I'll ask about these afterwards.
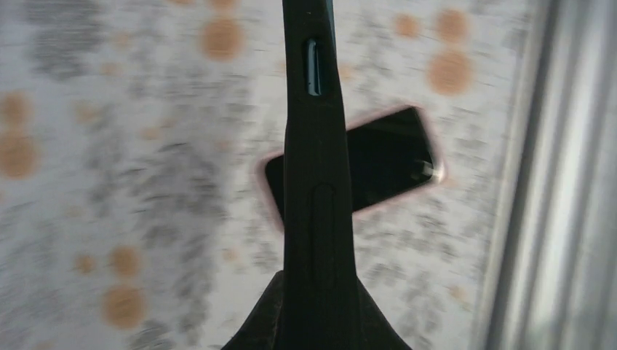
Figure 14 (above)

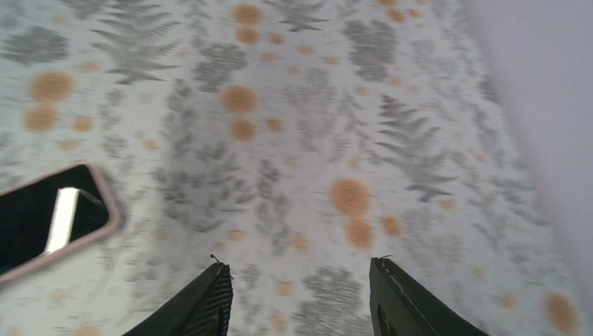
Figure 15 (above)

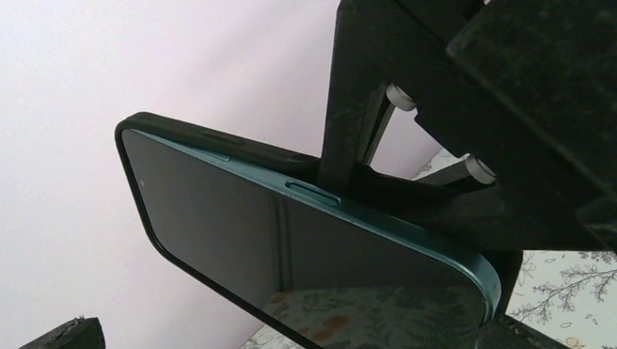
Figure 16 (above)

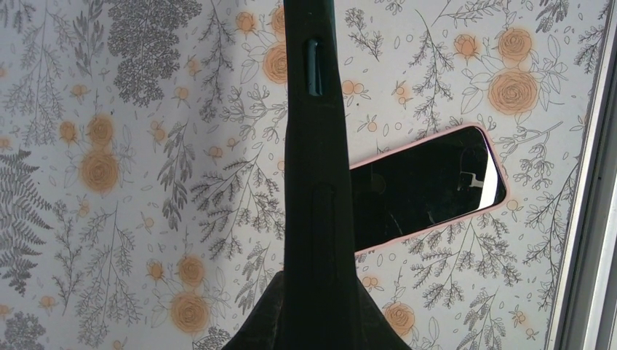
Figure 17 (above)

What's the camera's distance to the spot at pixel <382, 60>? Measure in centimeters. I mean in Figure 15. 43.4 centimeters
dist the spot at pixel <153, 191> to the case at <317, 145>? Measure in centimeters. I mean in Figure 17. 29.8 centimeters
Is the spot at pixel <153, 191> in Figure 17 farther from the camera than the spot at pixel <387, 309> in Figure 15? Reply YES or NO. YES
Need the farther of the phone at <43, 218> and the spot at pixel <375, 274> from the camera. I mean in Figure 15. the phone at <43, 218>
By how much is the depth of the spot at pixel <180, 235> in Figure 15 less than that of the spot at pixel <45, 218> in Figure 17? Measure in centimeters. 5.1 centimeters
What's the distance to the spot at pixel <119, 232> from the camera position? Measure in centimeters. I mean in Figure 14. 28.6 centimeters
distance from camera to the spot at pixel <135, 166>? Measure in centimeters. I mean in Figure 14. 28.4 centimeters
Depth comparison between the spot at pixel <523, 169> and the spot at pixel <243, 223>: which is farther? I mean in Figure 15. the spot at pixel <523, 169>
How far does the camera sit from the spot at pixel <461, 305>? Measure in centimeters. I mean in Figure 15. 31.0 centimeters
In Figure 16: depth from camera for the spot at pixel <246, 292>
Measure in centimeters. 15.7 centimeters
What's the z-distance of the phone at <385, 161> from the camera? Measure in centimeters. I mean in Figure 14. 26.6 centimeters
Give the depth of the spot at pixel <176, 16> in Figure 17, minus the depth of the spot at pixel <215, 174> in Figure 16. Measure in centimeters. 18.5 centimeters
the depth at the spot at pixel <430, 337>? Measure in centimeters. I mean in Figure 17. 27.6 centimeters
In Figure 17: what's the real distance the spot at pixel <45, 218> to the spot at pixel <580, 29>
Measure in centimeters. 54.1 centimeters
